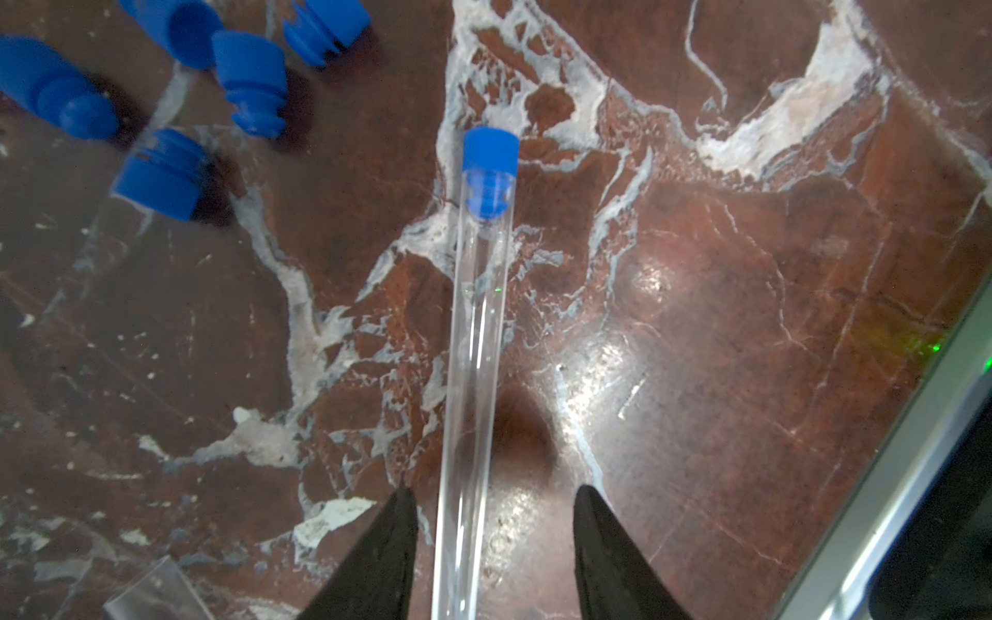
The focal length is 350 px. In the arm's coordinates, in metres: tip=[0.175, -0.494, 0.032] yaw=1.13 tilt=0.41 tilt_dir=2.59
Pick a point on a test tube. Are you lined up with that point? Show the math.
Test tube: at (491, 153)
Where the gripper would land: (491, 469)
Error right in the image ≈ 0.000 m
Error up in the image ≈ 0.089 m
Image right, in the arm's axes = (cos(yaw), sin(yaw)) = (cos(1.13), sin(1.13)) = (0.427, 0.904)
Image up, in the arm's axes = (-sin(yaw), cos(yaw)) = (-0.904, 0.427)
Move = error right × image right + error up × image up = 0.000 × (0.427, 0.904) + 0.089 × (-0.904, 0.427) = (-0.080, 0.038) m
New position = tip + move = (0.175, -0.494) + (-0.080, 0.038) = (0.095, -0.456) m
Distance to move = √((-0.080)² + 0.038²) = 0.089 m
Lined up (within 0.02 m)? 0.089 ≥ 0.02, so no
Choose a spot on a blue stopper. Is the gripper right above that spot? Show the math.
Blue stopper: at (249, 57)
Where the gripper would land: (491, 469)
Error right in the image ≈ -0.061 m
Error up in the image ≈ 0.110 m
Image right, in the arm's axes = (cos(yaw), sin(yaw)) = (cos(1.13), sin(1.13)) = (0.427, 0.904)
Image up, in the arm's axes = (-sin(yaw), cos(yaw)) = (-0.904, 0.427)
Move = error right × image right + error up × image up = -0.061 × (0.427, 0.904) + 0.110 × (-0.904, 0.427) = (-0.125, -0.008) m
New position = tip + move = (0.175, -0.494) + (-0.125, -0.008) = (0.050, -0.502) m
Distance to move = √((-0.125)² + (-0.008)²) = 0.125 m
Lined up (within 0.02 m)? 0.125 ≥ 0.02, so no
